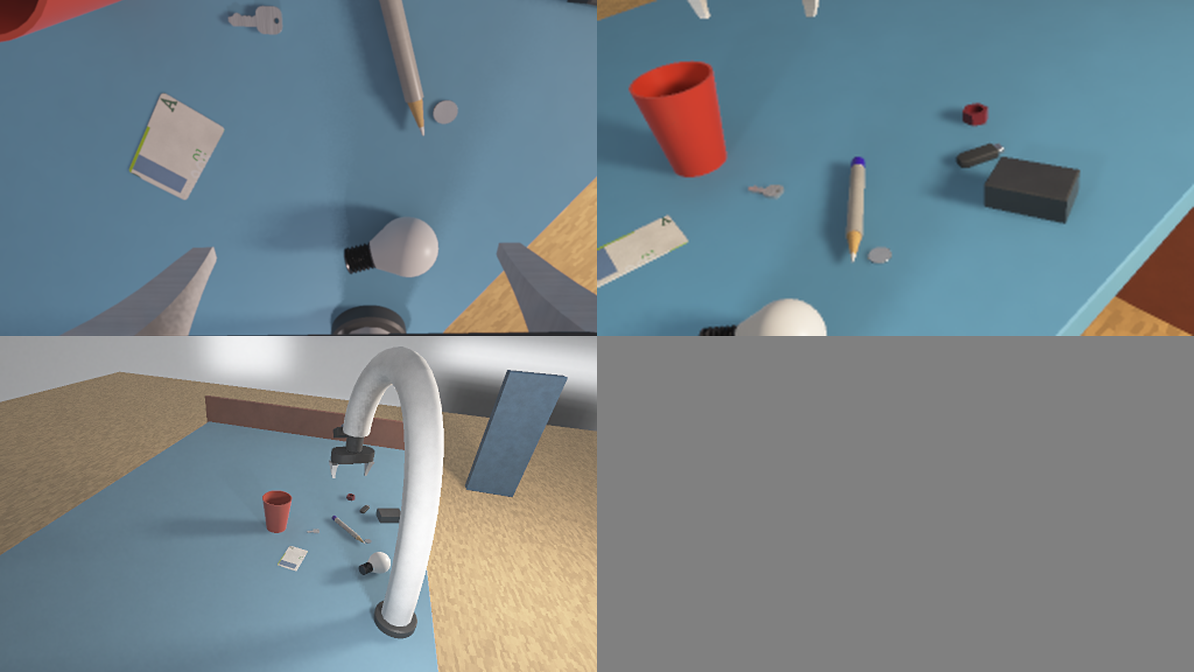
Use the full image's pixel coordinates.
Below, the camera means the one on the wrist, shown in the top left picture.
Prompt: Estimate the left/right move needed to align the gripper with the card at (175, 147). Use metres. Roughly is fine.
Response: 0.15 metres to the left, roughly.

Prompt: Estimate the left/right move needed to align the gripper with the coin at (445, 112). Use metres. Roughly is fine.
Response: 0.08 metres to the right, roughly.

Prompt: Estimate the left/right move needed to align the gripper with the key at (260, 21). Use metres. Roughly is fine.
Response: 0.07 metres to the left, roughly.

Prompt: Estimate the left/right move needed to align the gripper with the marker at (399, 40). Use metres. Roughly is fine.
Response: 0.03 metres to the right, roughly.

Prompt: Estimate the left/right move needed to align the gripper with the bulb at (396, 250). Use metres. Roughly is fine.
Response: 0.04 metres to the right, roughly.

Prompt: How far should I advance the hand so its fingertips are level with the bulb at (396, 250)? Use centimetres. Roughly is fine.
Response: 16 centimetres more.

